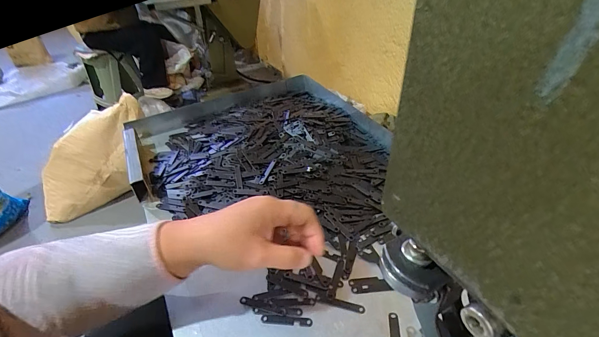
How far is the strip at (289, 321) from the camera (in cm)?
31.8
